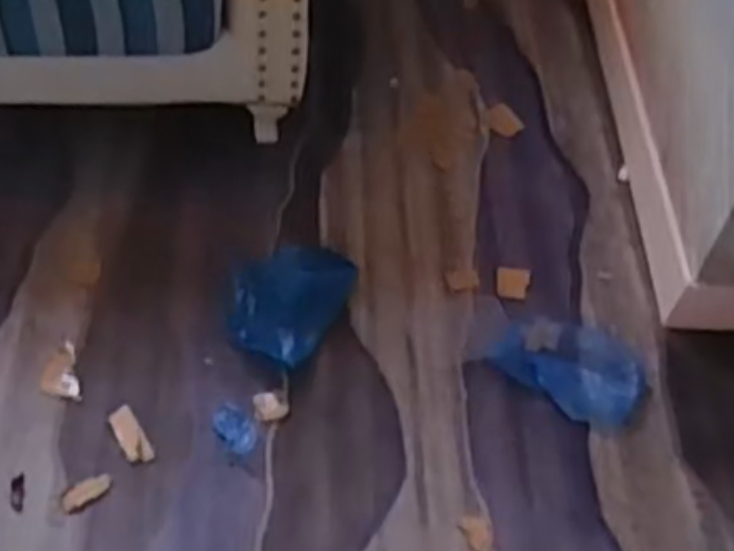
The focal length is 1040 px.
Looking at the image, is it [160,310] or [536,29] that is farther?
[536,29]

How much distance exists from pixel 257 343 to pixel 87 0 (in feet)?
1.80

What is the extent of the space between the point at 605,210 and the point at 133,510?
894 mm

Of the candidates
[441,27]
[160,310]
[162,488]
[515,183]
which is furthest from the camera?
[441,27]

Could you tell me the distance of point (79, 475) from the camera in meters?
1.39

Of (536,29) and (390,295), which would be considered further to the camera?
(536,29)

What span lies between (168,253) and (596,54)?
0.88m

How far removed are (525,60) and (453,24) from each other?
158mm

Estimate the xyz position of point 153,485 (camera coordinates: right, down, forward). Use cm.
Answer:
(-29.1, 28.7, 139.3)

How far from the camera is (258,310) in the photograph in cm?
154.2

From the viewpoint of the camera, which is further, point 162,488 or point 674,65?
point 674,65

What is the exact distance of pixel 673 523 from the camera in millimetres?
1398

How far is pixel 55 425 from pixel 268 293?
36.7 centimetres

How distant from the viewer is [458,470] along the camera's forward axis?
1.43 meters

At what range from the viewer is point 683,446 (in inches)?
58.17

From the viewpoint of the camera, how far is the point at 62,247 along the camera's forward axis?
5.345ft

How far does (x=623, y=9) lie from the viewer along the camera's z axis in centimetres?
182.0

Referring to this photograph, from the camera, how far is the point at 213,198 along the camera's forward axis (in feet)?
5.54

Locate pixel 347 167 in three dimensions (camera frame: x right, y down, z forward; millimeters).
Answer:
(-34, -183, 1760)

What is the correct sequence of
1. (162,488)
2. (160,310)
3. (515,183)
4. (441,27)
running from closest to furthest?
1. (162,488)
2. (160,310)
3. (515,183)
4. (441,27)

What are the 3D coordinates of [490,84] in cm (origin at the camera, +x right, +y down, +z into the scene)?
(22.1, -34.5, 189.9)

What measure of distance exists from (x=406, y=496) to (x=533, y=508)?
0.17m

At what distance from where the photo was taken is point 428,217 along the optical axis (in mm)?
1710
